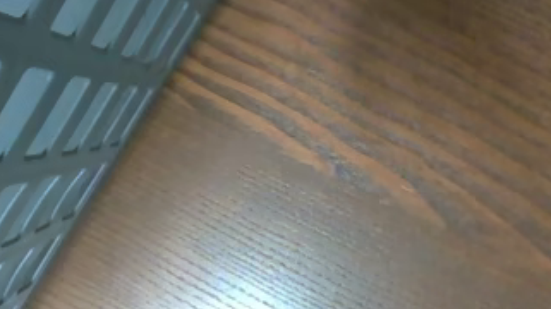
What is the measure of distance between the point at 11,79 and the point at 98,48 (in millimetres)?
42

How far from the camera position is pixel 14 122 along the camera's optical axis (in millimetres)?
165

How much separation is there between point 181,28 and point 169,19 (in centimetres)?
2.2

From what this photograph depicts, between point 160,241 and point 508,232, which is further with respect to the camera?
point 160,241

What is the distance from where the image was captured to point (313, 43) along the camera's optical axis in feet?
0.902

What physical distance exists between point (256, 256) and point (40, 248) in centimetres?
9.9

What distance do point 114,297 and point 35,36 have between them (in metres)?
0.177

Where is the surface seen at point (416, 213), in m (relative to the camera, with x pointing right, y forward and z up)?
(0.069, 0.267, -0.029)

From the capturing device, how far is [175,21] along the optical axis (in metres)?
0.239

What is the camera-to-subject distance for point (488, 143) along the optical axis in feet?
0.859

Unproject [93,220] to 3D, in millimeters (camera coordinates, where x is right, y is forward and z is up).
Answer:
(-92, 291, -34)

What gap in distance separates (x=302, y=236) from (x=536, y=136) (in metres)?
0.122

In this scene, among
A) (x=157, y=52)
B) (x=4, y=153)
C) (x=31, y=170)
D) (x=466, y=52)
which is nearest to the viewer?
(x=4, y=153)

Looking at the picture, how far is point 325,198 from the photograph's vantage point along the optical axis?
27.3cm

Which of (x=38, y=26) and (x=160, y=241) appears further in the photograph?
(x=160, y=241)

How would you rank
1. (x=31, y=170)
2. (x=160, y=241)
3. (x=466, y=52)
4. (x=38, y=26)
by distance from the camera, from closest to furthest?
(x=38, y=26)
(x=31, y=170)
(x=466, y=52)
(x=160, y=241)

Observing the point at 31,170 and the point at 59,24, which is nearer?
the point at 59,24

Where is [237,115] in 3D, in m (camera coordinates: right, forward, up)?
(-0.018, 0.280, 0.019)

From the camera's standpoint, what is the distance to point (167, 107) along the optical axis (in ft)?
0.937

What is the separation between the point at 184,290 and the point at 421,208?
0.125m

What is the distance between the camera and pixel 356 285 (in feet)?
0.887

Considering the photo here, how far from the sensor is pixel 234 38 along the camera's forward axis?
0.281m

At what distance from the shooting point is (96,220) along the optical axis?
0.291 meters
